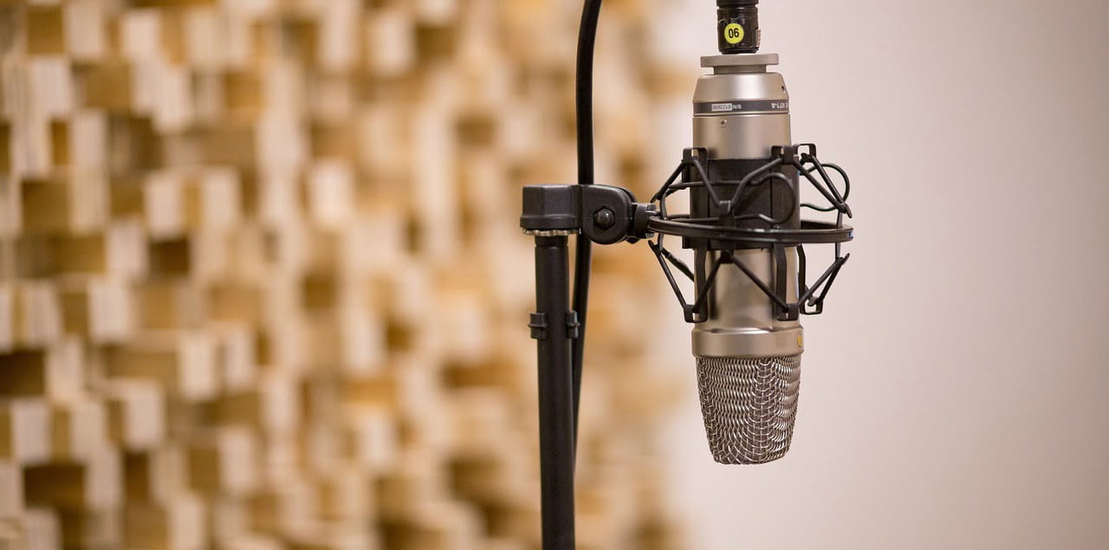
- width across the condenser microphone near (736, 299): 0.05 meters
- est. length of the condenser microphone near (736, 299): 0.22 meters
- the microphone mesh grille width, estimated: 0.05 meters
